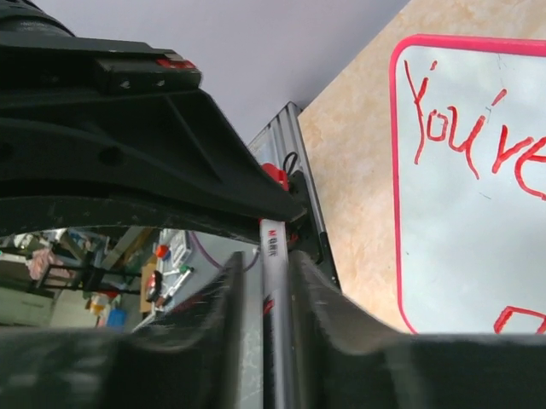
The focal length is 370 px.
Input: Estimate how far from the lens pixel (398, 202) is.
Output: Somewhere near 308 millimeters.
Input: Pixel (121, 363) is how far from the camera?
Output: That's 34 millimeters.
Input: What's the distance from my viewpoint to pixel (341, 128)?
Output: Roughly 636 millimeters from the viewpoint.
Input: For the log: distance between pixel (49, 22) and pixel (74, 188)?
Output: roughly 83 millimeters
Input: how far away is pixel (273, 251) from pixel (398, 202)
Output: ~191 millimeters
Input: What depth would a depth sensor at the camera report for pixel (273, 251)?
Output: About 150 millimeters from the camera.
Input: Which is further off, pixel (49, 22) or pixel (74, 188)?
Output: Pixel (49, 22) sits farther back.
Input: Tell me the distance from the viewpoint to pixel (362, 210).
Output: Roughly 526 millimeters.
